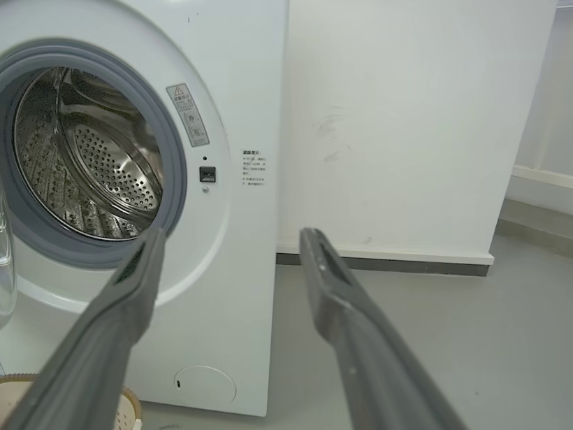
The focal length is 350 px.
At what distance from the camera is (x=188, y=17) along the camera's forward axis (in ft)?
1.231

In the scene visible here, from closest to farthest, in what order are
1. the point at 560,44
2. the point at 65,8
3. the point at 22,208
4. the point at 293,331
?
the point at 65,8 < the point at 22,208 < the point at 293,331 < the point at 560,44

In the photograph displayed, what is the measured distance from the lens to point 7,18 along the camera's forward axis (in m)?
0.379

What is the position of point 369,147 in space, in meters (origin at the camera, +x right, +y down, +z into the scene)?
(0.229, -0.193, 1.039)

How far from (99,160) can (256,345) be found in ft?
2.023

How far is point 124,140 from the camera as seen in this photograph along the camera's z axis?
80.7 centimetres

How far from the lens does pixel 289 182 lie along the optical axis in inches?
42.35

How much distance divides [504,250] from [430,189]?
50.4 cm

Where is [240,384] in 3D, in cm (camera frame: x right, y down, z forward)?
(-8.2, 30.0, 60.1)

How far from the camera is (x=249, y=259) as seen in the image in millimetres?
495

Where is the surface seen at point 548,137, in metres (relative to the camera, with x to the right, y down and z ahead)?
(0.995, -0.297, 1.481)

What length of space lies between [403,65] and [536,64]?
321 millimetres

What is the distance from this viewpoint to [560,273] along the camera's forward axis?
1250mm

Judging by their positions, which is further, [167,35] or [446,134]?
[446,134]

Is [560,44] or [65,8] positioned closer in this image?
[65,8]

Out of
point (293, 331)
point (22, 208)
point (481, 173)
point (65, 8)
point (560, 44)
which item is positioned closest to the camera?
point (65, 8)

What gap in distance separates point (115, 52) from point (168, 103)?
0.089 metres

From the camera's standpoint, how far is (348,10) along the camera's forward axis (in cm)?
89.7

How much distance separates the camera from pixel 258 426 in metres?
0.645

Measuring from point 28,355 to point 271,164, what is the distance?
0.598 meters

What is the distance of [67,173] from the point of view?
800mm

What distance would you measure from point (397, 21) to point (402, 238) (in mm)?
610

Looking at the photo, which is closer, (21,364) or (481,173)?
(21,364)
